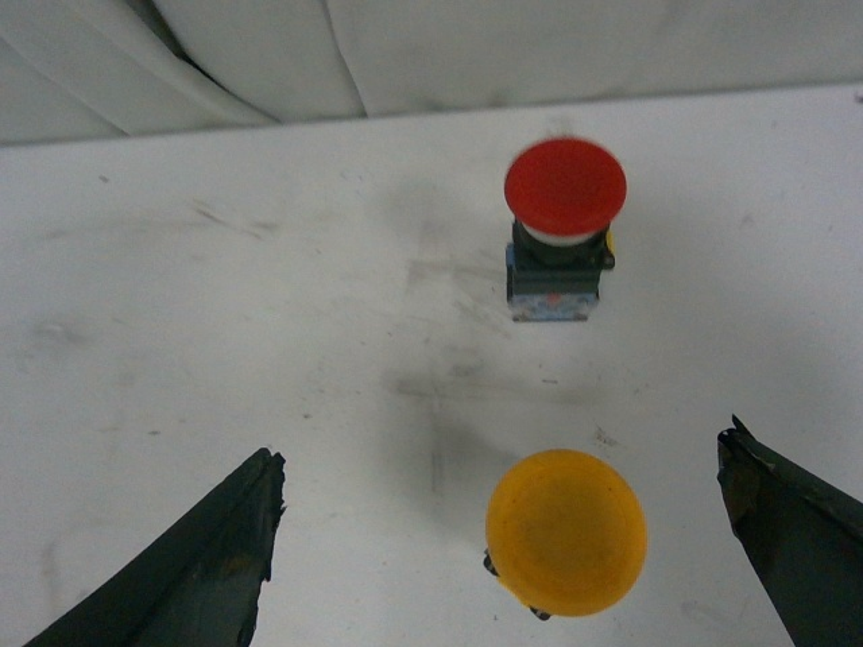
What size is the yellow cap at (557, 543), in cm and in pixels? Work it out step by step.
Actual size ~ 3.9 cm
Endpoints: (511, 594), (619, 476)
Size in the image = sqrt((619 - 511)**2 + (594 - 476)**2) = 160 px
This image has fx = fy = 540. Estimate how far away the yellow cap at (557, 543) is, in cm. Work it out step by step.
Distance = focal length * actual size / size in the image = 540 * 3.9 / 160 = 13.2 cm
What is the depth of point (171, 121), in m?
0.291
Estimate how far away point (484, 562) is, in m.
0.180
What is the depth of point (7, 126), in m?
0.295
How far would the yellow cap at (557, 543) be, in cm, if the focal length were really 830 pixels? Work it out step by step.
Distance = focal length * actual size / size in the image = 830 * 3.9 / 160 = 20.2 cm
